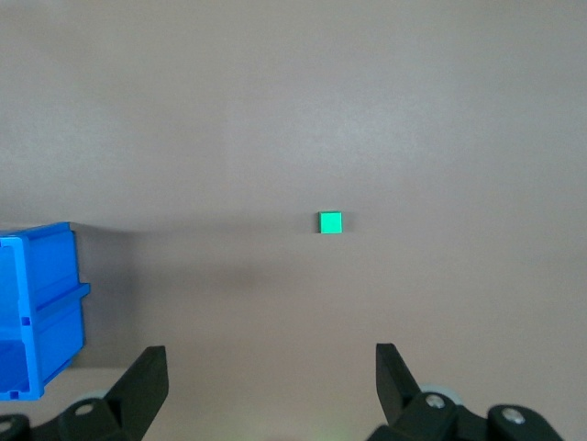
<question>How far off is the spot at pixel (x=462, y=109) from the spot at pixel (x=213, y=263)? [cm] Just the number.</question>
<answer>51.6</answer>
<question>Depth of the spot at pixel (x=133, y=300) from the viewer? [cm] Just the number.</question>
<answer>66.2</answer>
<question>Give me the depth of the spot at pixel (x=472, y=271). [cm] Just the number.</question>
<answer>65.0</answer>
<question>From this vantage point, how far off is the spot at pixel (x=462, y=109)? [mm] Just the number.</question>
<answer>607</answer>
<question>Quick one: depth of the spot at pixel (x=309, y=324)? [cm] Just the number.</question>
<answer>66.8</answer>
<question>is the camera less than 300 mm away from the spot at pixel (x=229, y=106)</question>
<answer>no</answer>
